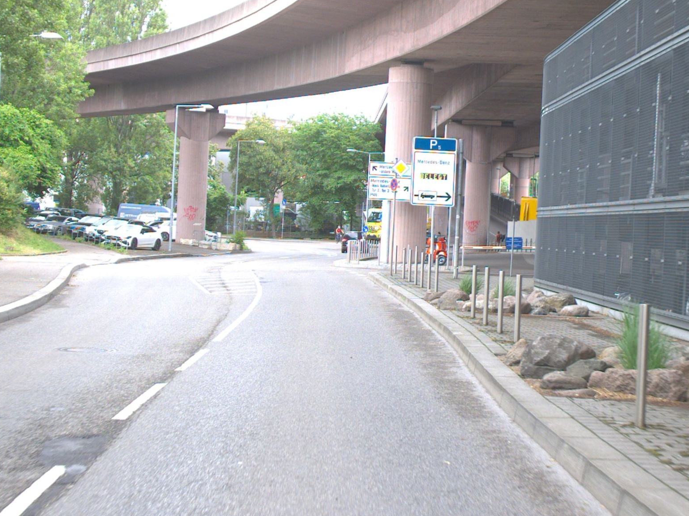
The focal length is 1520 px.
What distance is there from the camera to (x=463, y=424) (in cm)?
1261

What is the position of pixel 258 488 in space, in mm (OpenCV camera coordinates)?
(-523, 1391, 9260)

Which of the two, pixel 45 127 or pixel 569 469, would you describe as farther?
pixel 45 127

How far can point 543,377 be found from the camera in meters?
15.0

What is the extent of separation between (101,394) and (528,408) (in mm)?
4188

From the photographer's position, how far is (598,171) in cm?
3238

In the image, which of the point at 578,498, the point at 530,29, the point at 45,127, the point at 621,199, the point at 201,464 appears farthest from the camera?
the point at 45,127

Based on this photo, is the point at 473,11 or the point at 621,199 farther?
the point at 473,11

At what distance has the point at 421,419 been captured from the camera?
1286 centimetres

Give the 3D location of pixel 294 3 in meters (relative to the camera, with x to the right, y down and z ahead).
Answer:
(-2.36, -11.88, 71.42)

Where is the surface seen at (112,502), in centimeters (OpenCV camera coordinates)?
(-132, 138, 865)

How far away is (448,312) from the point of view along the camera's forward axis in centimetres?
2754

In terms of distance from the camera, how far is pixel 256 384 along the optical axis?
51.3 ft

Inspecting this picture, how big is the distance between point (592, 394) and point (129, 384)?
4.80 metres

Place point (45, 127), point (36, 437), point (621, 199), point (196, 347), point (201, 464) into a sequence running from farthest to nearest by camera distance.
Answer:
1. point (45, 127)
2. point (621, 199)
3. point (196, 347)
4. point (36, 437)
5. point (201, 464)

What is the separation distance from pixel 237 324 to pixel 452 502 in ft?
53.7

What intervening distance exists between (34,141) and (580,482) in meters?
63.9

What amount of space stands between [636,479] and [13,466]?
13.4ft

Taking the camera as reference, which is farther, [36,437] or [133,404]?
[133,404]

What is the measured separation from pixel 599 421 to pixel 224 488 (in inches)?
142

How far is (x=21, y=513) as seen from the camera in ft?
27.3

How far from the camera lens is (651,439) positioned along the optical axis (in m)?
10.7

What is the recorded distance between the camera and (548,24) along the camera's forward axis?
5288 centimetres
